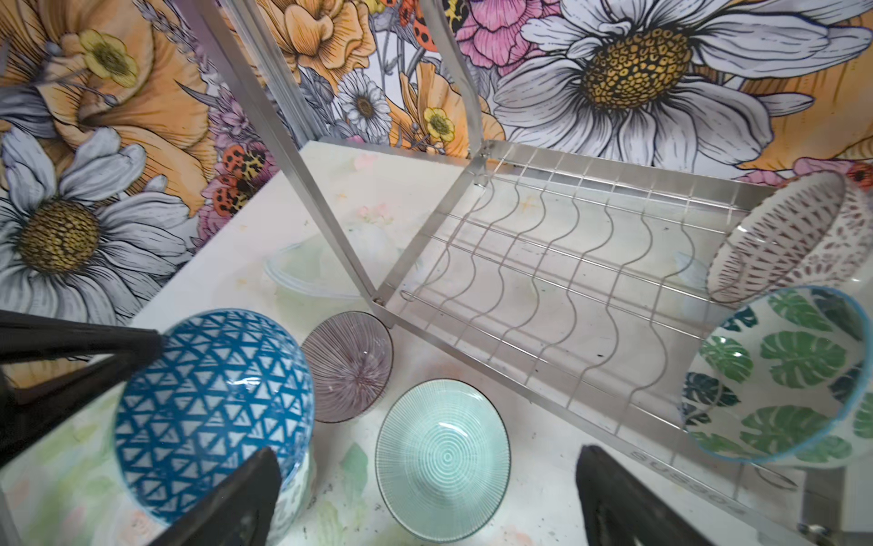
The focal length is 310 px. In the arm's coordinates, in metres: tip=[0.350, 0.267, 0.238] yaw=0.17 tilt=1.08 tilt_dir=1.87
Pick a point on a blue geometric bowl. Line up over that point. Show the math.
Blue geometric bowl: pixel (219, 401)
Going straight down, the gripper lands at: (480, 494)
Gap right in the picture ≈ -0.150 m
Gap up in the picture ≈ 0.046 m
Picture right, in the arm's axes = (cos(yaw), sin(yaw)) = (cos(0.17), sin(0.17)) = (0.986, 0.169)
Picture up, in the arm's axes = (-sin(yaw), cos(yaw)) = (-0.169, 0.986)
Move = gap right × picture right + gap up × picture up = -0.150 × (0.986, 0.169) + 0.046 × (-0.169, 0.986) = (-0.156, 0.020) m
Goal = tip + move = (0.350, 0.267) + (-0.156, 0.020) = (0.194, 0.287) m
Length of the move = √((-0.156)² + 0.020²) = 0.157 m
Lined up before the move (within 0.02 m)? 0.157 ≥ 0.02, so no
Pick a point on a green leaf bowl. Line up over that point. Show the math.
Green leaf bowl: pixel (777, 389)
Going straight down, the gripper lands at: (480, 494)
Gap right in the picture ≈ 0.231 m
Gap up in the picture ≈ 0.060 m
Picture right, in the arm's axes = (cos(yaw), sin(yaw)) = (cos(0.17), sin(0.17)) = (0.986, 0.169)
Picture up, in the arm's axes = (-sin(yaw), cos(yaw)) = (-0.169, 0.986)
Move = gap right × picture right + gap up × picture up = 0.231 × (0.986, 0.169) + 0.060 × (-0.169, 0.986) = (0.218, 0.098) m
Goal = tip + move = (0.350, 0.267) + (0.218, 0.098) = (0.568, 0.365) m
Length of the move = √(0.218² + 0.098²) = 0.239 m
Lined up before the move (within 0.02 m)? 0.239 ≥ 0.02, so no
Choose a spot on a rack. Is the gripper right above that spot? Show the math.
Rack: pixel (604, 228)
Going straight down, the gripper lands at: (480, 494)
Gap right in the picture ≈ 0.185 m
Gap up in the picture ≈ 0.270 m
Picture right, in the arm's axes = (cos(yaw), sin(yaw)) = (cos(0.17), sin(0.17)) = (0.986, 0.169)
Picture up, in the arm's axes = (-sin(yaw), cos(yaw)) = (-0.169, 0.986)
Move = gap right × picture right + gap up × picture up = 0.185 × (0.986, 0.169) + 0.270 × (-0.169, 0.986) = (0.137, 0.297) m
Goal = tip + move = (0.350, 0.267) + (0.137, 0.297) = (0.487, 0.564) m
Length of the move = √(0.137² + 0.297²) = 0.327 m
Lined up (within 0.02 m)? 0.327 ≥ 0.02, so no
